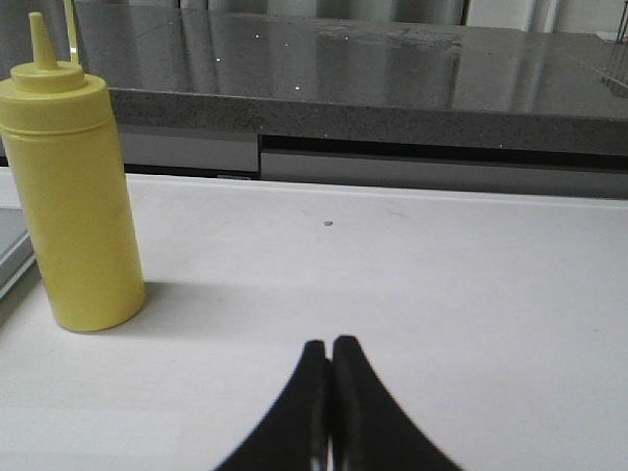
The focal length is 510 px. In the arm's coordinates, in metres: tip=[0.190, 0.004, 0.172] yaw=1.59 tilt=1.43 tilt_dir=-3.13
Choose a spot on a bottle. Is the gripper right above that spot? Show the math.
Bottle: at (58, 130)
Going straight down, the gripper lands: below the picture
Offset right in the picture ≈ -0.154 m
Offset up in the picture ≈ 0.191 m
Picture right, in the arm's axes = (cos(yaw), sin(yaw)) = (cos(1.59), sin(1.59)) = (-0.019, 1.000)
Picture up, in the arm's axes = (-sin(yaw), cos(yaw)) = (-1.000, -0.019)
Move = offset right × picture right + offset up × picture up = -0.154 × (-0.019, 1.000) + 0.191 × (-1.000, -0.019) = (-0.188, -0.158) m
Goal = tip + move = (0.190, 0.004) + (-0.188, -0.158) = (0.002, -0.154) m
Length of the move = √((-0.188)² + (-0.158)²) = 0.246 m
Lined up (within 0.02 m)? 0.246 ≥ 0.02, so no
